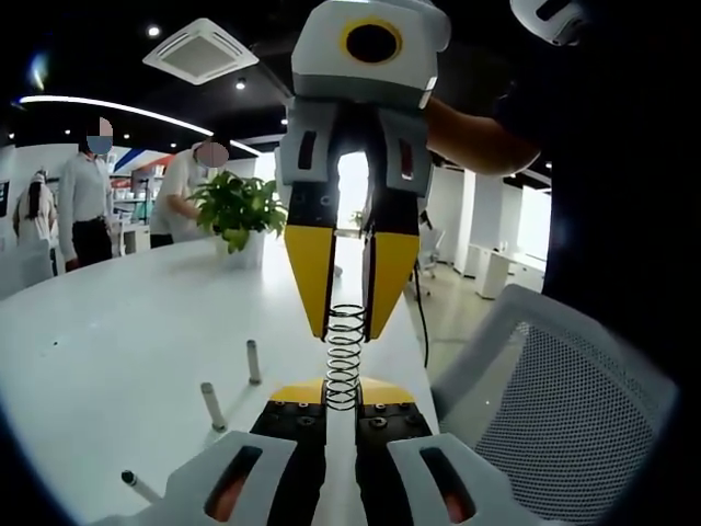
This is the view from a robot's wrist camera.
- Find out if the pins located at (253,363) is farther than 22 inches from the camera
Answer yes or no.
= no
- Give the depth of the spot at (463,347) relative to the camera. Measure in inches. Leave out the unit.
= 9.7
- What's the camera's distance to the spot at (397,148)? Measure in inches. Leave out the unit.
= 4.2
- the spot at (200,103) or the spot at (438,170) nearer to camera
= spot at (200,103)
- need distance the spot at (305,289) to the pins located at (253,363)
Measure in inches. Leave out the unit.
= 7.6
- Would you say the spot at (431,275) or the spot at (203,369) is farther from the camera?
= spot at (431,275)
- Less than 2 inches between the lens and the spot at (305,289)? Answer yes or no.
= no
